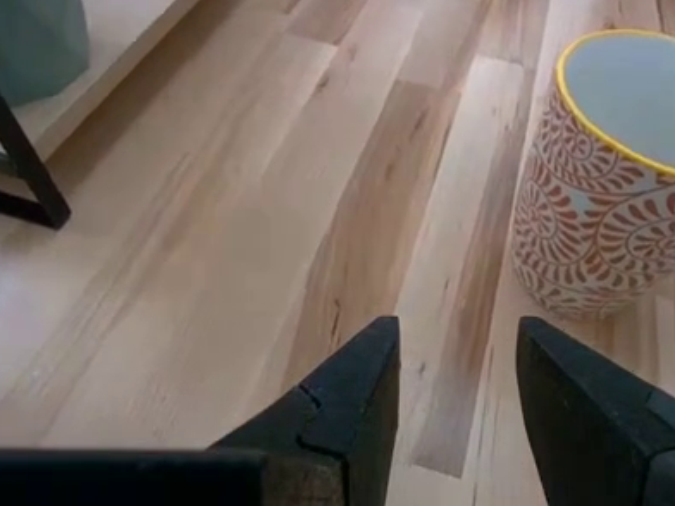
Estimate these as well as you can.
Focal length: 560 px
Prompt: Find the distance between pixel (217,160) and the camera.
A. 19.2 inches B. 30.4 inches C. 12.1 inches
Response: C

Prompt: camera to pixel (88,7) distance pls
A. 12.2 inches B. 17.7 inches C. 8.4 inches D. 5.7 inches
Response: A

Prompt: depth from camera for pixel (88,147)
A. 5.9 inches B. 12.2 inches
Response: B

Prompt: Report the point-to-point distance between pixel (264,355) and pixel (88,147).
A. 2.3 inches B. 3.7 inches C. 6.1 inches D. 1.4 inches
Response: C

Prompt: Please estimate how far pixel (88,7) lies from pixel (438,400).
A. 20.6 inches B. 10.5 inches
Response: B

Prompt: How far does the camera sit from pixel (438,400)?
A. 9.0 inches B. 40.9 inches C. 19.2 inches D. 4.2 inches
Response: A

